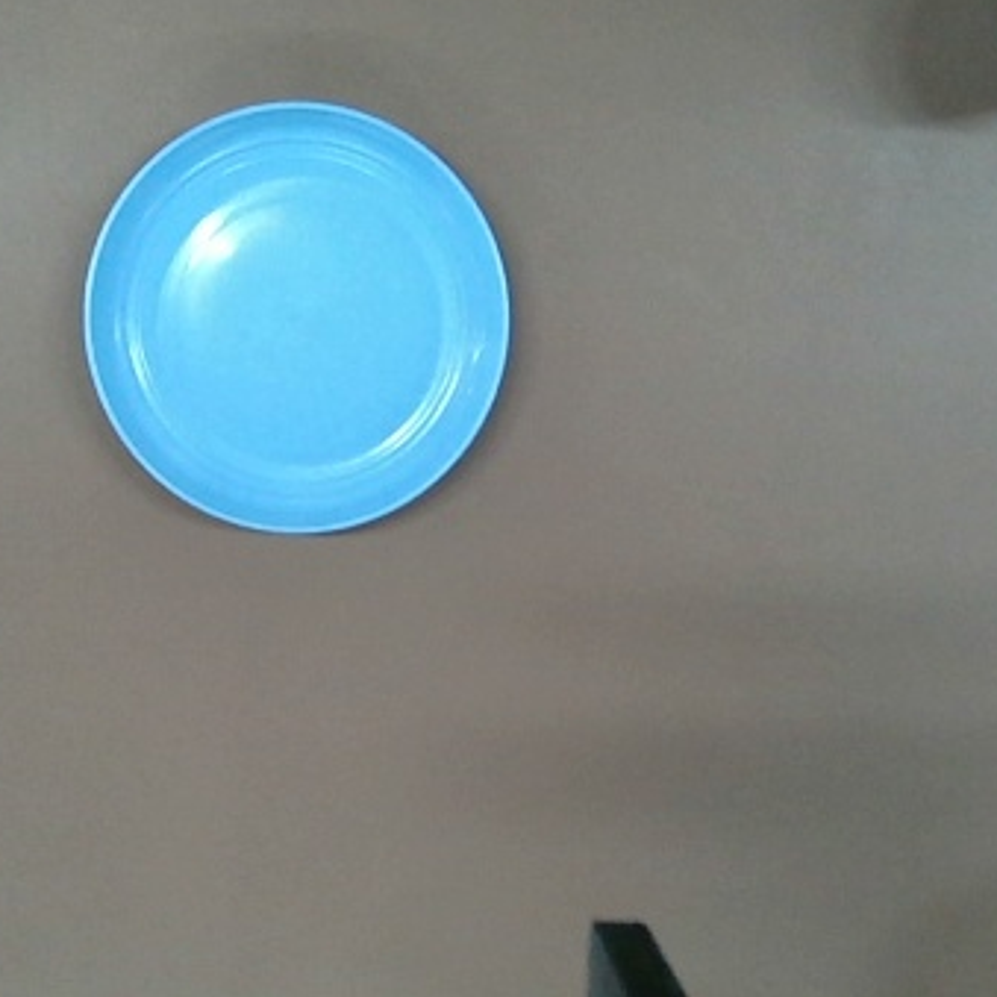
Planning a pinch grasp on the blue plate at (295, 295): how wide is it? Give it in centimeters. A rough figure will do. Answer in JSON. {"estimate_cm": 20}
